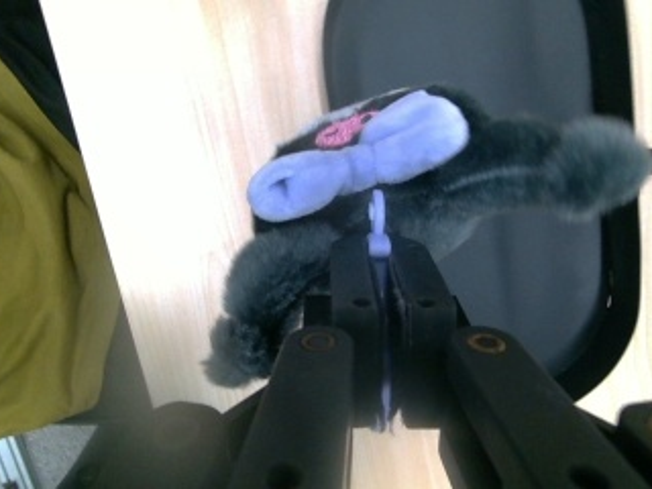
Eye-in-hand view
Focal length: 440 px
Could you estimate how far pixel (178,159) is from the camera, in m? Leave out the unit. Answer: 0.280
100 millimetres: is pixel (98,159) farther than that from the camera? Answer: Yes.
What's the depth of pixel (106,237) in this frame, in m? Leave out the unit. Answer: 0.295
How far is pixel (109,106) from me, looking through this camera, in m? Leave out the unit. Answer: 0.277
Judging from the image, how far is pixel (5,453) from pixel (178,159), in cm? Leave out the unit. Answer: 129.0
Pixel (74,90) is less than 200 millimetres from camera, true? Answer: No.
